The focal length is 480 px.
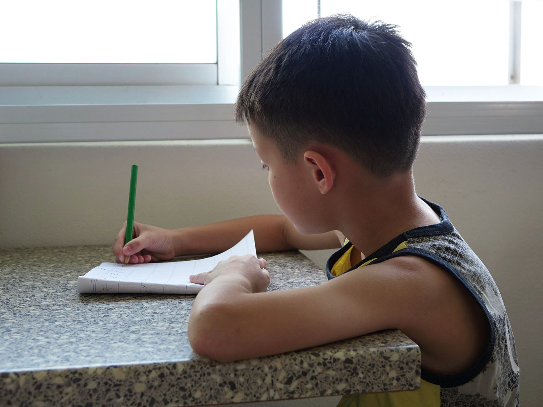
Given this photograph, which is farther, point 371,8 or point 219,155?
point 371,8

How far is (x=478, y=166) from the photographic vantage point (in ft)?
3.96

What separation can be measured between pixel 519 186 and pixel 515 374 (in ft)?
2.49

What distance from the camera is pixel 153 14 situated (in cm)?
125

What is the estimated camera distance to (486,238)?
1.22 metres

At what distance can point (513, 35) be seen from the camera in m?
1.43

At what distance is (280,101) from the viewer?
644 mm

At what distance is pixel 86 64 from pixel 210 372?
40.7 inches

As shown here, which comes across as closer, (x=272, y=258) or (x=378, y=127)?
(x=378, y=127)

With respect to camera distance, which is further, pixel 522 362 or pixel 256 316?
pixel 522 362

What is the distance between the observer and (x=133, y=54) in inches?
49.4

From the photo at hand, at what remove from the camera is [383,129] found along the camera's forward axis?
0.61 metres

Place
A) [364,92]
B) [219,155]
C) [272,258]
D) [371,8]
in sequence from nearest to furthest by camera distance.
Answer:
[364,92]
[272,258]
[219,155]
[371,8]

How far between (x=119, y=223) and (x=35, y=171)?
212mm

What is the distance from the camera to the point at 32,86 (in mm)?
1196

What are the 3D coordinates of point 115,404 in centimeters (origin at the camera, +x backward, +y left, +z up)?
(-39, 13, -16)

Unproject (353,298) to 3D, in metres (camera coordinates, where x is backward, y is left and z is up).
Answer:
(-0.47, -0.08, -0.09)

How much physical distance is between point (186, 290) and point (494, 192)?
0.90 meters

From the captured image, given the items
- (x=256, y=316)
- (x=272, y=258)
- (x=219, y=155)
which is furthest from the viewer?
(x=219, y=155)

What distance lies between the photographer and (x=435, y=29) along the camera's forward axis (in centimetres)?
138

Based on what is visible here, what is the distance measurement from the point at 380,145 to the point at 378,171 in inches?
1.4

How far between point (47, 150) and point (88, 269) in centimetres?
39

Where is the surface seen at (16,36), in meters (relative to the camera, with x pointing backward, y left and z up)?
(-1.21, 0.64, 0.42)
